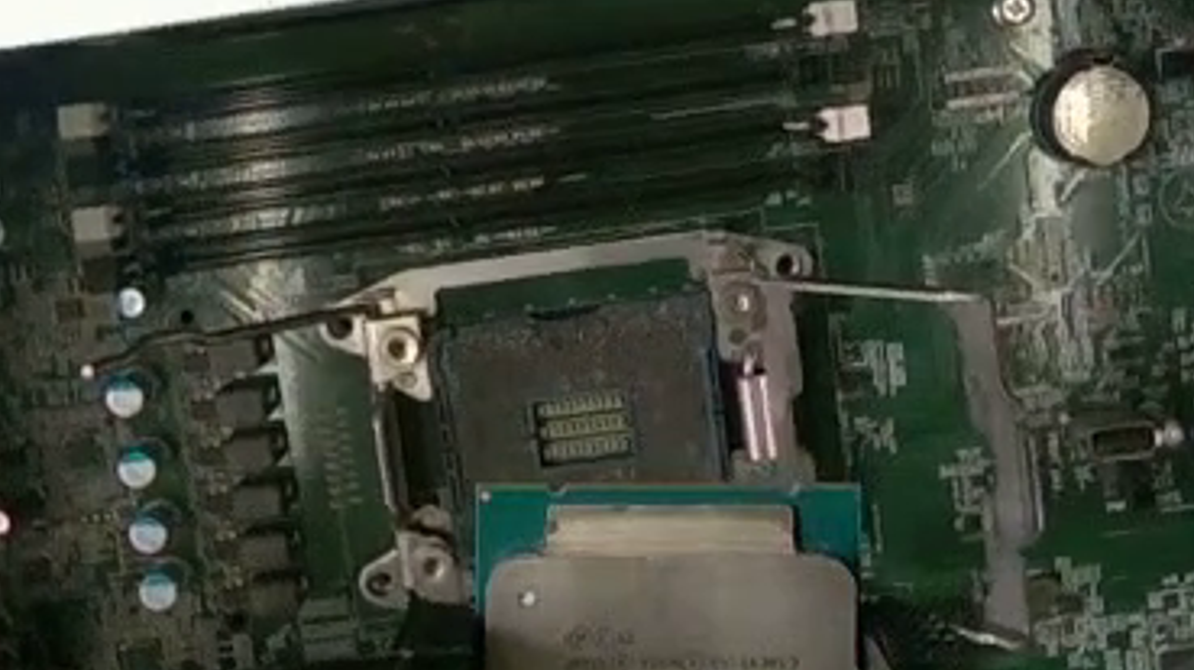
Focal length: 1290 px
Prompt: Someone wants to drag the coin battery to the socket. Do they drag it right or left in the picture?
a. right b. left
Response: b

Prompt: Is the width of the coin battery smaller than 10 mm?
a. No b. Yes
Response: a

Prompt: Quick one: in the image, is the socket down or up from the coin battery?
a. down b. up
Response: a

